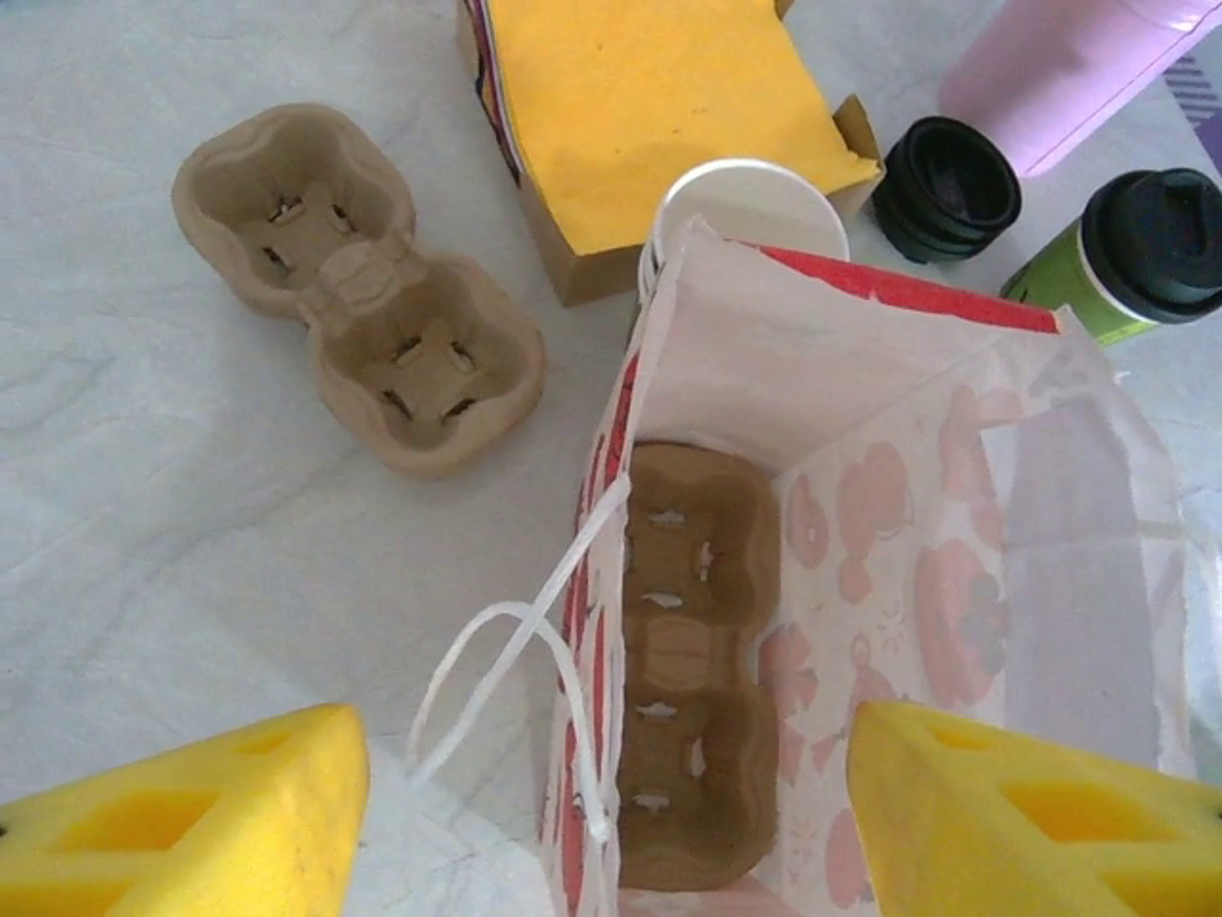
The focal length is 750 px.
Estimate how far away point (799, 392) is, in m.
0.31
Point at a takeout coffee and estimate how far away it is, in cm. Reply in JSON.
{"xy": [1144, 251], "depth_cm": 38.7}
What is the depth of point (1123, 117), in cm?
57.2
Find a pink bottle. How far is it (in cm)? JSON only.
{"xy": [1070, 65], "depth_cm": 45.2}
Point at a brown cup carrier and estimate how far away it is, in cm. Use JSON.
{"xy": [697, 660], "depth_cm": 37.4}
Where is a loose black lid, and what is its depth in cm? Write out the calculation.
Position in the image: (949, 186)
Opposite edges: (888, 241), (993, 146)
Size in pixels = √((993 - 888)² + (241 - 146)²) = 142 px
Real size ≈ 9.2 cm
Distance from the camera = focal length · real size / size in pixels = 750 · 9.2 / 142 = 48.6 cm
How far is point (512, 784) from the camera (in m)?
0.39
